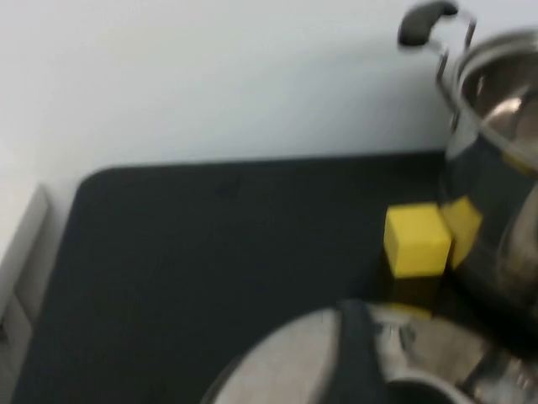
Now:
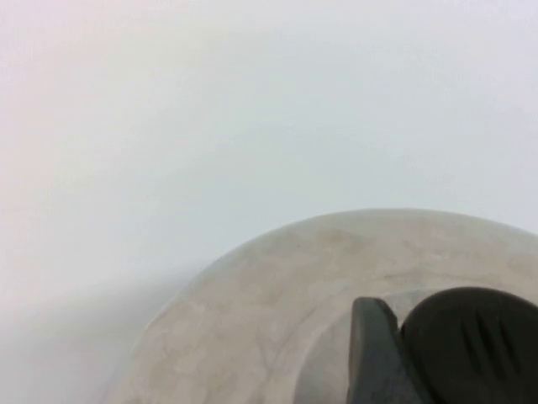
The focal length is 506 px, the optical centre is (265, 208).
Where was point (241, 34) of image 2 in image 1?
out of view
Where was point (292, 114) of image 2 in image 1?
out of view
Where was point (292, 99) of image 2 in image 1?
out of view
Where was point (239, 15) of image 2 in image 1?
out of view
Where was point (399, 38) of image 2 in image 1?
out of view
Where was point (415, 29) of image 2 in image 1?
out of view
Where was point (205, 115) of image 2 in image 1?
out of view
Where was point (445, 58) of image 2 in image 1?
out of view
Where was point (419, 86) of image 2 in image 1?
out of view
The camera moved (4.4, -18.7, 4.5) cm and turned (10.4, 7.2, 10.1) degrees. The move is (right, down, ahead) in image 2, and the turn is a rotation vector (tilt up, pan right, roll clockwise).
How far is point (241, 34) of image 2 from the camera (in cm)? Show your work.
In image 1: out of view, so can't triangulate
Depth ≈ 29.7 cm
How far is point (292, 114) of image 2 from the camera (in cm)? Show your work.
In image 1: out of view, so can't triangulate
Depth ≈ 28.8 cm
